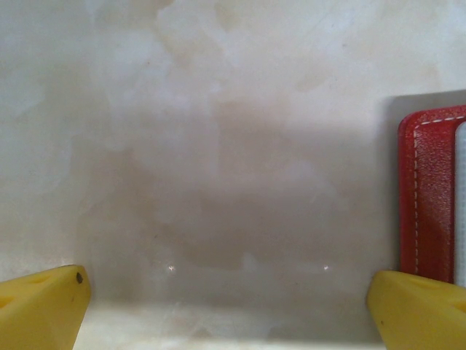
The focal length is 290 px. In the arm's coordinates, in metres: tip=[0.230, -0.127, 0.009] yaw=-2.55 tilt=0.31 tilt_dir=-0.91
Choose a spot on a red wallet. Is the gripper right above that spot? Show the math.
Red wallet: pixel (426, 131)
Going straight down, the gripper lands at: (230, 280)
Gap right in the picture ≈ 0.055 m
Gap up in the picture ≈ 0.049 m
Picture right, in the arm's axes = (cos(yaw), sin(yaw)) = (cos(-2.55), sin(-2.55)) = (-0.830, -0.558)
Picture up, in the arm's axes = (-sin(yaw), cos(yaw)) = (0.558, -0.830)
Move = gap right × picture right + gap up × picture up = 0.055 × (-0.830, -0.558) + 0.049 × (0.558, -0.830) = (-0.018, -0.071) m
Target = tip + move = (0.230, -0.127) + (-0.018, -0.071) = (0.212, -0.198) m
Length of the move = √((-0.018)² + (-0.071)²) = 0.073 m
Lined up (within 0.02 m)? 0.073 ≥ 0.02, so no
